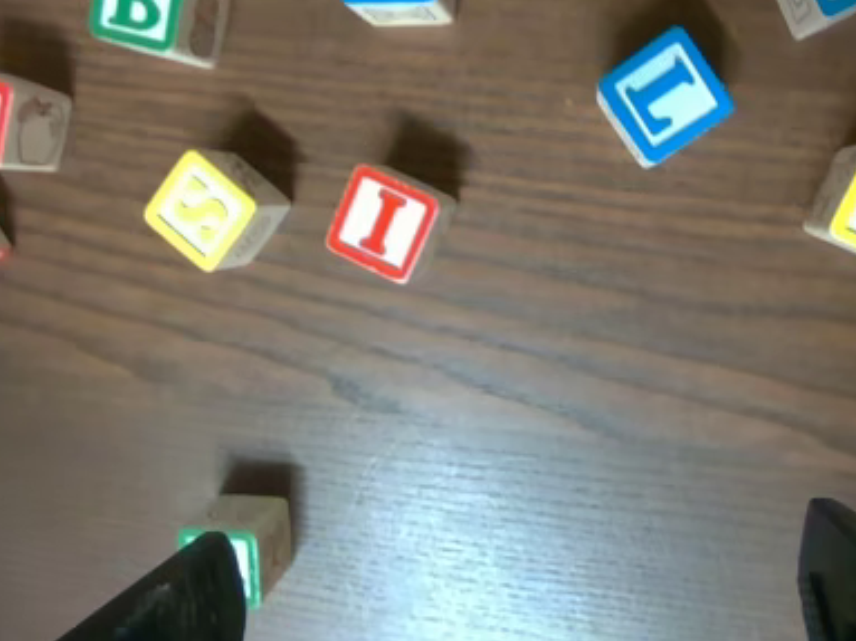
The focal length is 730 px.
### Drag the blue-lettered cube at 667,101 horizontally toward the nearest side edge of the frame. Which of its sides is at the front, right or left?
Right

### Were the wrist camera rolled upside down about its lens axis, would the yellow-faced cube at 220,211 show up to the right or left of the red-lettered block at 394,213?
Right

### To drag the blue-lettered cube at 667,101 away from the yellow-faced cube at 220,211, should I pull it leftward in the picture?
No

